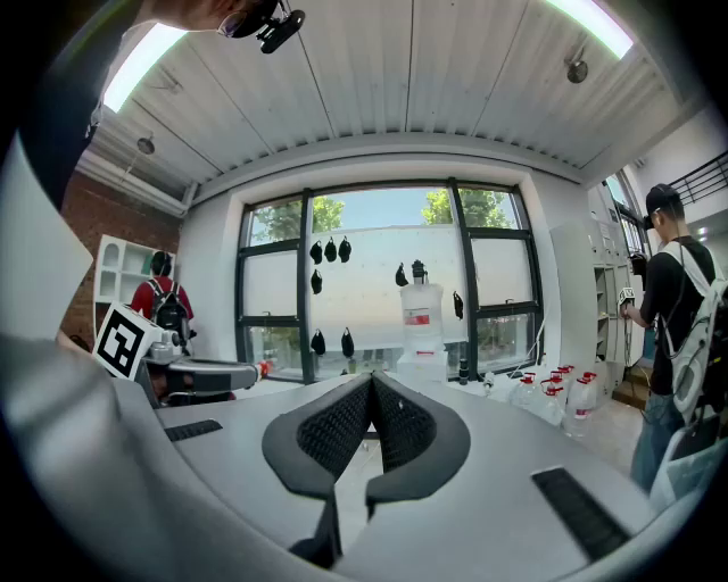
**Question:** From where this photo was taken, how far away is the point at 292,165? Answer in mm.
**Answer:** 1513 millimetres, roughly.

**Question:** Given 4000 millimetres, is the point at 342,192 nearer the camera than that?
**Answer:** Yep

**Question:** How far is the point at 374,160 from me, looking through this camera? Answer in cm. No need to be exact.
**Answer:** 149 centimetres or so.

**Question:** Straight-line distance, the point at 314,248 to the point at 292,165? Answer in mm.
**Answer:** It comes to 955 millimetres.

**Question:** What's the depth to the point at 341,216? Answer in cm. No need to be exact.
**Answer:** 183 centimetres or so.

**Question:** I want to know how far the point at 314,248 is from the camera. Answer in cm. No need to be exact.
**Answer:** Close to 176 centimetres.

